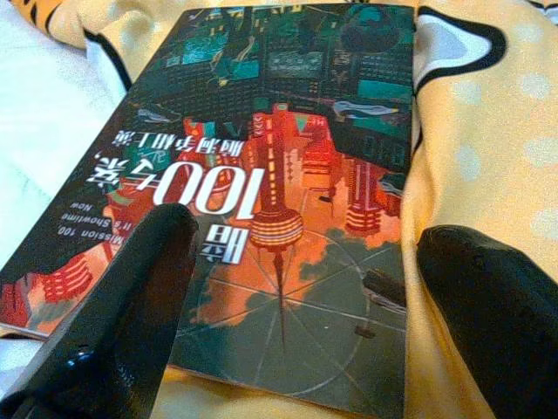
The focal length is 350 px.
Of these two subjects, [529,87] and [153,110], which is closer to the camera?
[529,87]

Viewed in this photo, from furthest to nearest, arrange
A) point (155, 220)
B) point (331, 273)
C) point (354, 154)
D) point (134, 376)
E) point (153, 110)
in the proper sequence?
point (153, 110) > point (354, 154) > point (331, 273) > point (155, 220) > point (134, 376)

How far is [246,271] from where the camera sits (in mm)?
113

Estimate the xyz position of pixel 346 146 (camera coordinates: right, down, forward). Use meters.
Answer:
(0.027, -0.024, 0.137)

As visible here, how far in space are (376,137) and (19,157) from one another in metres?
0.18

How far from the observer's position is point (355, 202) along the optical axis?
122 millimetres

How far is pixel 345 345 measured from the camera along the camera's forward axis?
96 millimetres

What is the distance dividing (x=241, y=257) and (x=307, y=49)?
0.356 feet

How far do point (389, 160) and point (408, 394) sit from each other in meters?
0.08

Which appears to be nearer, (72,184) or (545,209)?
(545,209)

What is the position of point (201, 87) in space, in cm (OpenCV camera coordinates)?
(-3.5, -5.7, 16.5)

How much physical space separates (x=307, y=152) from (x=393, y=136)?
3.4 cm

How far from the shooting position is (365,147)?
0.442 feet

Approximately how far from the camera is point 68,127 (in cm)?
20.2

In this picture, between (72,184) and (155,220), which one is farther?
(72,184)

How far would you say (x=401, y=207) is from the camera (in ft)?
0.39

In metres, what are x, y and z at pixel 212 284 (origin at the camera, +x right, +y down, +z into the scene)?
(-0.021, 0.024, 0.112)

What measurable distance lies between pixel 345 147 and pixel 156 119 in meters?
0.08

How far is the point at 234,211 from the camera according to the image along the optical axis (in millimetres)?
128

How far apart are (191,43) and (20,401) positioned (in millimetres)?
174

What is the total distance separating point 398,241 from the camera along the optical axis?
0.11m

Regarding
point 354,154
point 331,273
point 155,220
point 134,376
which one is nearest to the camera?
point 134,376

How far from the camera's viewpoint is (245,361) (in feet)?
0.32
